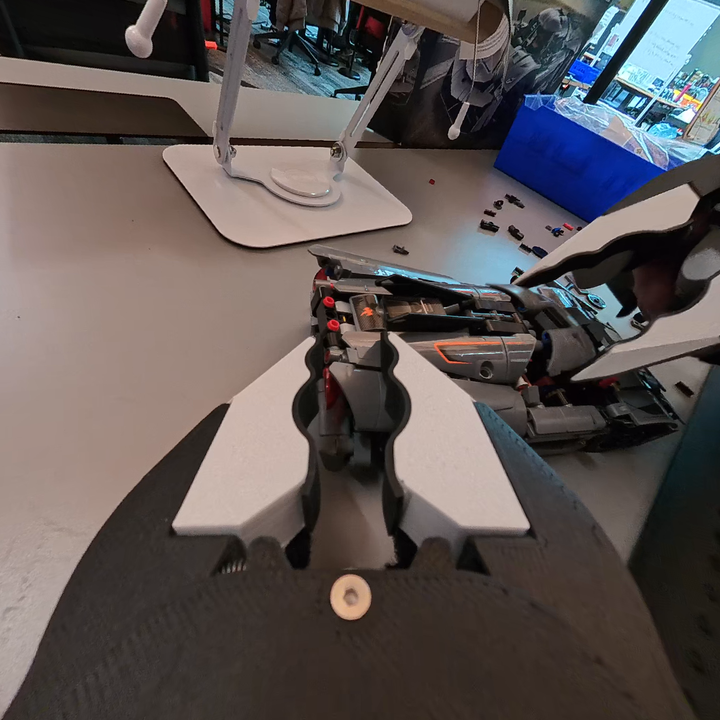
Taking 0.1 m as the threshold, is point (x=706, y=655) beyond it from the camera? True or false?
true
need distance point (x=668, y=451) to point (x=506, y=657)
roughly 0.327 m
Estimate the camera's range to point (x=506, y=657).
roughly 0.042 m
